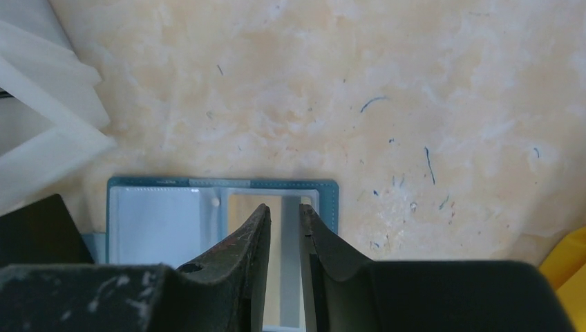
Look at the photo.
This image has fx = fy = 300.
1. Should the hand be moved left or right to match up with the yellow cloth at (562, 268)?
Right.
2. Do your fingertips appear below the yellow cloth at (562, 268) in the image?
No.
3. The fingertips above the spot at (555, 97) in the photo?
No.
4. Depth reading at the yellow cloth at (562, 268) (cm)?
17.7 cm.
